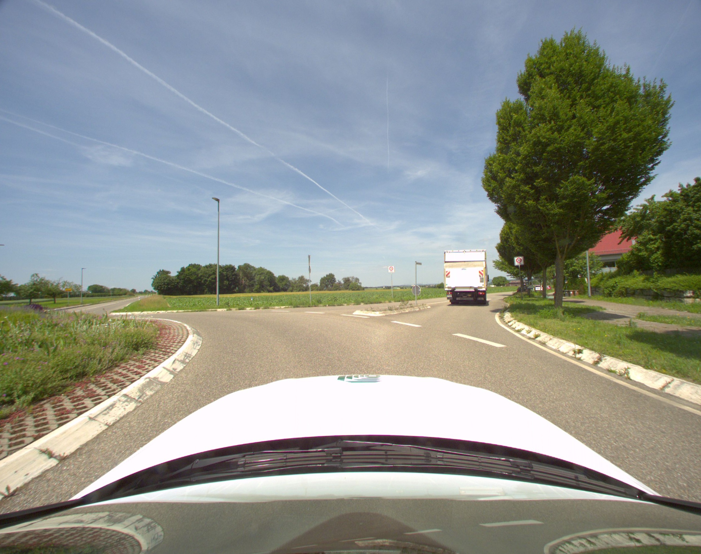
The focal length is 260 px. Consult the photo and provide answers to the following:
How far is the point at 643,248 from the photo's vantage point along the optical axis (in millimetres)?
18354

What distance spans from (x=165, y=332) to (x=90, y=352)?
3478 mm

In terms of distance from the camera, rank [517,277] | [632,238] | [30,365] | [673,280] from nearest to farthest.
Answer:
[30,365] → [673,280] → [632,238] → [517,277]

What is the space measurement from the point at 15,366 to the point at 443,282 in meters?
17.0

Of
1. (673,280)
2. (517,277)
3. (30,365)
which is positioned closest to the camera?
(30,365)

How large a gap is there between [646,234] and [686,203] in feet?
16.2

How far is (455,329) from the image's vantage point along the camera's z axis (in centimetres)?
801

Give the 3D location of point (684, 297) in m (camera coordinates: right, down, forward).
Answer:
(16.18, 1.08, 12.90)

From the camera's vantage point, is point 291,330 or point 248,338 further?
point 291,330

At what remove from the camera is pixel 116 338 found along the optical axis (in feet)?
16.6

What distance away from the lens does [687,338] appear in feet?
18.1

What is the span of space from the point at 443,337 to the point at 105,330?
7.58 m

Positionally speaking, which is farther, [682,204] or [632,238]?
[632,238]

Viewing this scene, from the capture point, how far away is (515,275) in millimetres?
42593

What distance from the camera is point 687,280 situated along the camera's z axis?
13.1 meters

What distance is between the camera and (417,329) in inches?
321

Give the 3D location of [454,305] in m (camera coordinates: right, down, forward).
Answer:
(6.66, 2.00, 17.58)

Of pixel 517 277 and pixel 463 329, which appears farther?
pixel 517 277

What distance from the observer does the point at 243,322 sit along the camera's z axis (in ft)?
33.6

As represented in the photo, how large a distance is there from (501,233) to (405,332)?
69.7ft

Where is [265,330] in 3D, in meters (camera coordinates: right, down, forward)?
(-2.82, 1.71, 8.21)

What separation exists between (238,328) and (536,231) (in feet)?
35.2

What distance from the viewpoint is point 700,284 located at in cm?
1269
